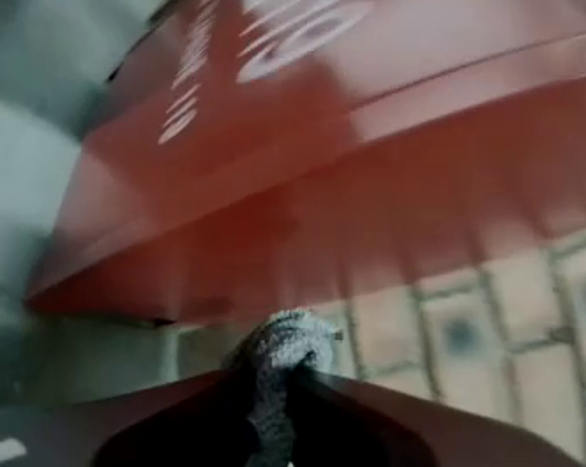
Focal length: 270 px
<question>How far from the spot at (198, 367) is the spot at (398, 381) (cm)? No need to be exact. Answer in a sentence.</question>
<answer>Going straight from the spot at (398, 381) to the spot at (198, 367) covers 20cm.</answer>
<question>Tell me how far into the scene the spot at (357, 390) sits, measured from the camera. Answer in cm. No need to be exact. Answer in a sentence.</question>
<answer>In this image, the depth of the spot at (357, 390) is roughly 7cm.</answer>
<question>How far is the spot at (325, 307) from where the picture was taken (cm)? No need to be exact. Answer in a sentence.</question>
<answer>From the viewpoint of this photo, the spot at (325, 307) is 25cm away.</answer>
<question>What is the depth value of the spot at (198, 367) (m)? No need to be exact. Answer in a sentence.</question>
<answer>Measured from the camera, the spot at (198, 367) is 0.26m away.</answer>
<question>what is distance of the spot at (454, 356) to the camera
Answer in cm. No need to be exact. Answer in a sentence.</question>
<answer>The spot at (454, 356) has a depth from the camera of 19cm.</answer>
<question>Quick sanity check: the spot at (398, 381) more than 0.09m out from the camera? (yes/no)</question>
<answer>yes</answer>
